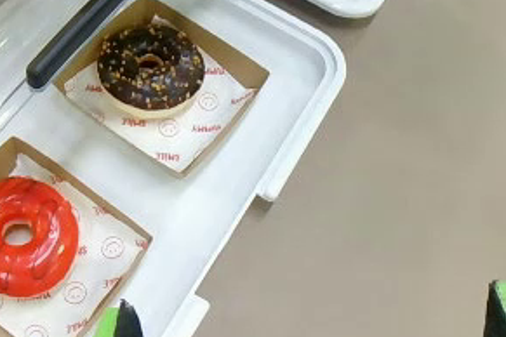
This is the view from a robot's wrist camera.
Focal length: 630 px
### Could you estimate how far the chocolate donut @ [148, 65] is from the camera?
Looks like 528 millimetres.

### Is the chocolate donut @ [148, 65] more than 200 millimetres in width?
no

